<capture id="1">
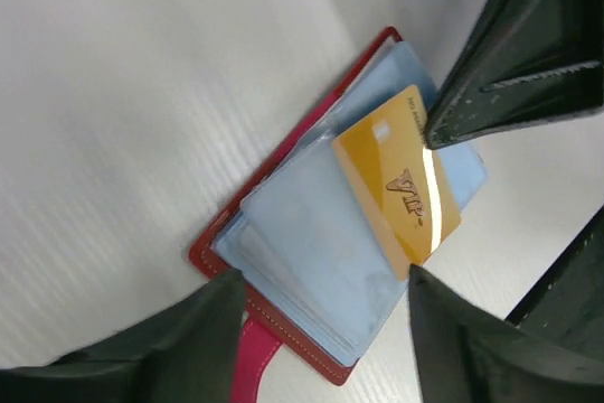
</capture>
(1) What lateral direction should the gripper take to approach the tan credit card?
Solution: right
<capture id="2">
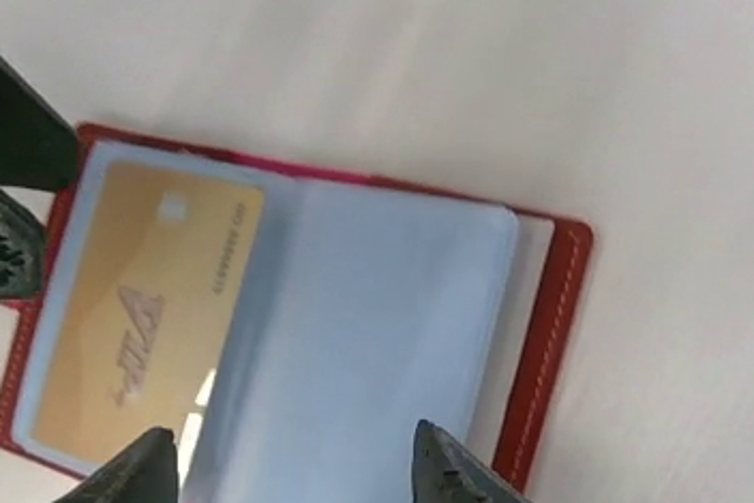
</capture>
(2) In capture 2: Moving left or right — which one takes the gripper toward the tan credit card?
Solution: left
